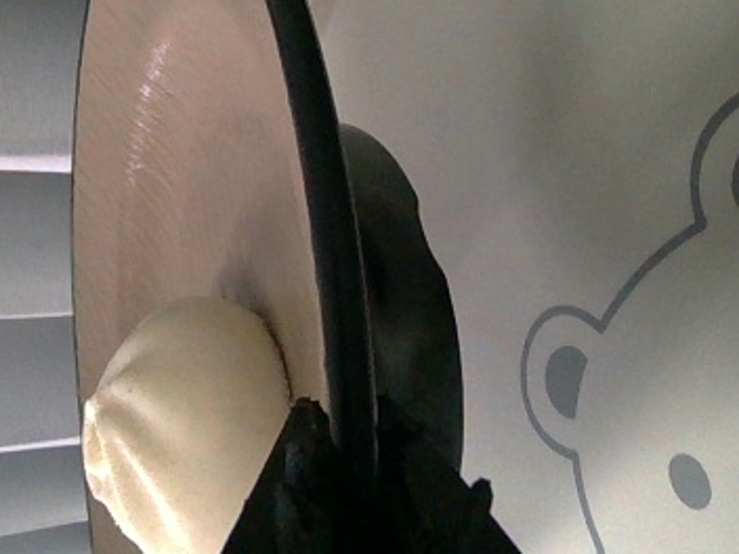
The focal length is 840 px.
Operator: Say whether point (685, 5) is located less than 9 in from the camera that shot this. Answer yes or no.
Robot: Yes.
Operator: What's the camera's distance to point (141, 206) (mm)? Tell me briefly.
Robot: The camera sees point (141, 206) at a depth of 228 mm.
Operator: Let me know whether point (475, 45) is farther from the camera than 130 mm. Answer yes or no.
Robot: Yes.
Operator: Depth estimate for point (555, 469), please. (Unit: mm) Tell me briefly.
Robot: The range from the camera to point (555, 469) is 205 mm.
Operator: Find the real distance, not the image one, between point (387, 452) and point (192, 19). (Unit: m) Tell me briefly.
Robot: The estimated distance from point (192, 19) to point (387, 452) is 0.121 m.
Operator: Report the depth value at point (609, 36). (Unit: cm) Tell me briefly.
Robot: The camera sees point (609, 36) at a depth of 18.8 cm.
